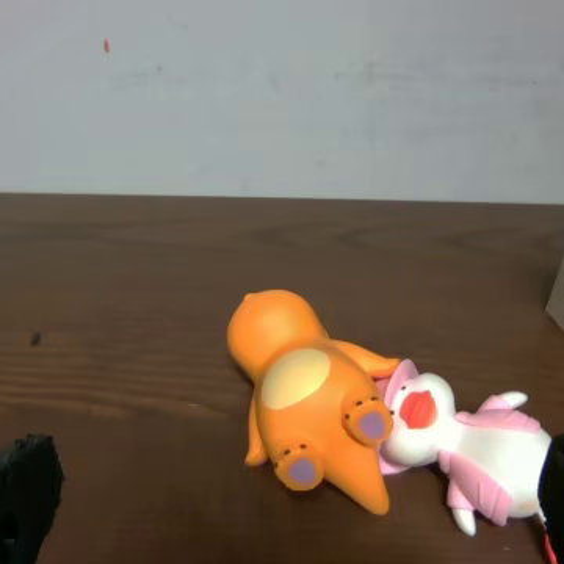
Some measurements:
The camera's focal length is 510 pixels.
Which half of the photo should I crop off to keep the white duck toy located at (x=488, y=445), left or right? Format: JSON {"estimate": "left"}
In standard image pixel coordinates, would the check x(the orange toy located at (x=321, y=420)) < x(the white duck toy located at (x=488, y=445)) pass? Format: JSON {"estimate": "yes"}
